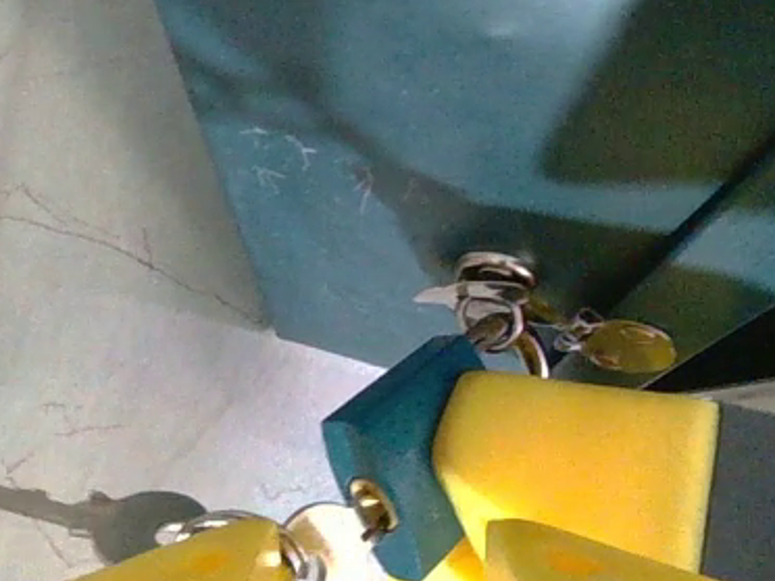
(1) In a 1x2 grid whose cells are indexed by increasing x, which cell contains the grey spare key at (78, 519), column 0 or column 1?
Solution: column 0
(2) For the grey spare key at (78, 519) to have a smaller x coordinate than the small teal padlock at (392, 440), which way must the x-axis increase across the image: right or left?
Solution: right
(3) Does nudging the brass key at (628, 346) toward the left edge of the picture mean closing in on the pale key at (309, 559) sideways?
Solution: yes
